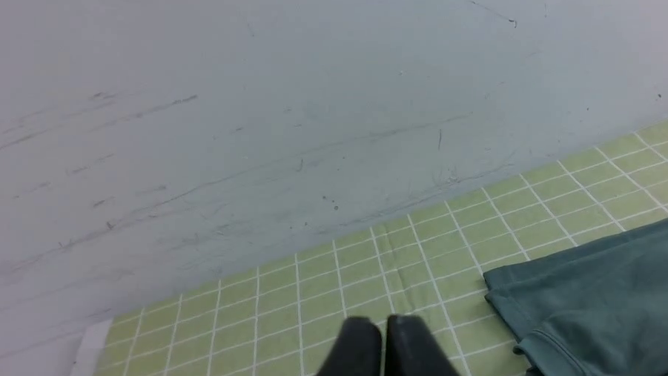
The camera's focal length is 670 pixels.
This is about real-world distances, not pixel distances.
The distance separating pixel column 408, row 73 and pixel column 415, row 39 is roughly 3.7 centimetres.
The distance separating pixel column 535, row 183 and pixel column 404, row 374 is roughly 71.3 centimetres.
The distance separating pixel column 133, row 246 and pixel column 242, row 323 is roughly 16.1 centimetres.
Pixel column 404, row 374 sits 9.3 centimetres from the camera.
As far as I can tell, pixel column 242, row 323 is 71.9 centimetres from the camera.
The estimated depth of pixel column 133, row 246 from the camera is 77.3 centimetres.
